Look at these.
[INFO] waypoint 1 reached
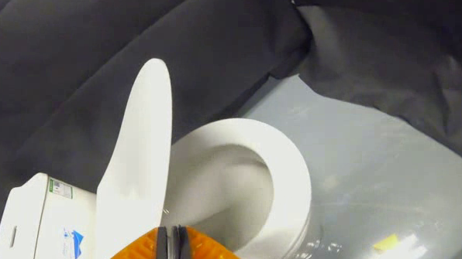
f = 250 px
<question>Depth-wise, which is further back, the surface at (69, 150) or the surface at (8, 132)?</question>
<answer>The surface at (69, 150) is farther.</answer>
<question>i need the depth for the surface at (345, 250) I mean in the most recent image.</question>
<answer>631mm from the camera.</answer>
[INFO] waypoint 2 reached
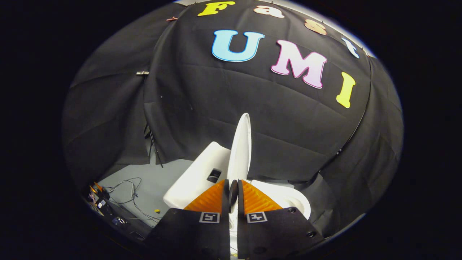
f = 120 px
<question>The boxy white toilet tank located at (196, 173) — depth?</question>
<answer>Roughly 372mm.</answer>
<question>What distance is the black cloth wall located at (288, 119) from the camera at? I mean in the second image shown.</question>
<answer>Roughly 741mm.</answer>
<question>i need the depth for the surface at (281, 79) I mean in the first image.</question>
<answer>The depth is 1155mm.</answer>
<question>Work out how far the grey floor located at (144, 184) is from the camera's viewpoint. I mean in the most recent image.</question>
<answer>Somewhere near 827mm.</answer>
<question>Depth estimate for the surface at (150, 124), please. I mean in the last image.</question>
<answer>About 890mm from the camera.</answer>
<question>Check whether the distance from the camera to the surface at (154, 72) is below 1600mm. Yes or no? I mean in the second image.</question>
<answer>Yes</answer>
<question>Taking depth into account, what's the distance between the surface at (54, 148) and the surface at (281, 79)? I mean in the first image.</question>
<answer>It's about 1054mm.</answer>
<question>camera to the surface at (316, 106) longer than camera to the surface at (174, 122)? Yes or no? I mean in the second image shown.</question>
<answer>No</answer>
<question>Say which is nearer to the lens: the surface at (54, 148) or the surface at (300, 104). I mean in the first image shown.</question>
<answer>The surface at (54, 148) is the nearer one.</answer>
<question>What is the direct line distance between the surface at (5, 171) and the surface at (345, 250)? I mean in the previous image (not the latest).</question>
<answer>Estimated: 1362mm.</answer>
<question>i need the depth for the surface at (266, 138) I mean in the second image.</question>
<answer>Approximately 853mm.</answer>
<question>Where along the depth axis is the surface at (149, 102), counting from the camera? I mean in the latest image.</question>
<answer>That's 800mm.</answer>
